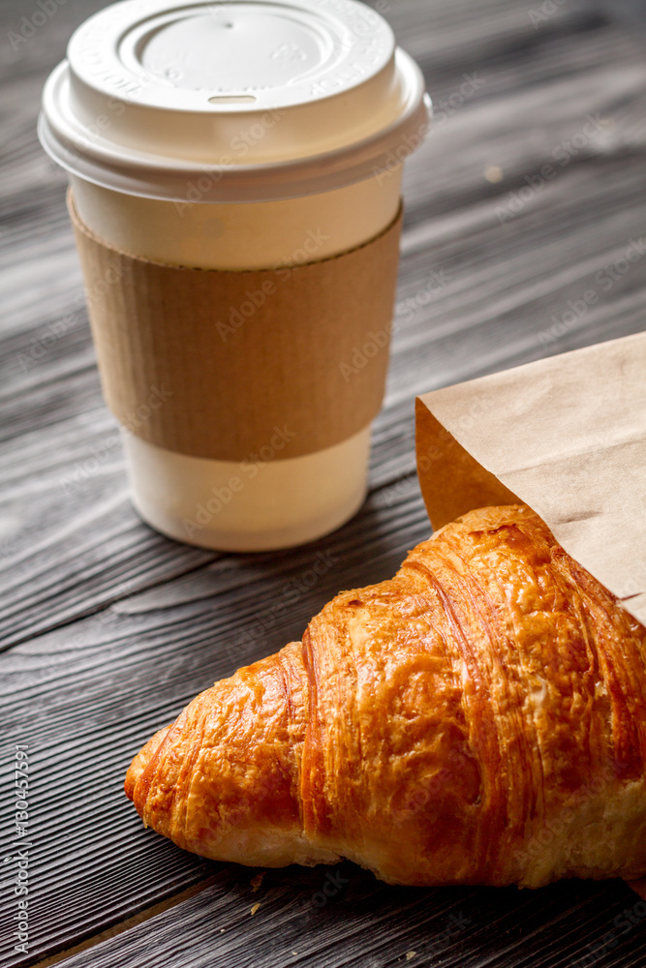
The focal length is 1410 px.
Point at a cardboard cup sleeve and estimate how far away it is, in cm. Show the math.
Pixel: (242, 347)
Opposite edges: (94, 341), (387, 349)
Apparent size = sqrt((387 - 94)^2 + (349 - 341)^2) = 293 px
Physical size: about 7.7 cm
Depth = focal length * physical size / apparent size = 1410 * 7.7 / 293 = 37.1 cm
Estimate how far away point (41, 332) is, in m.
0.485
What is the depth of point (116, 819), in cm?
33.9
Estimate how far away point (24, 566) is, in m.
0.403
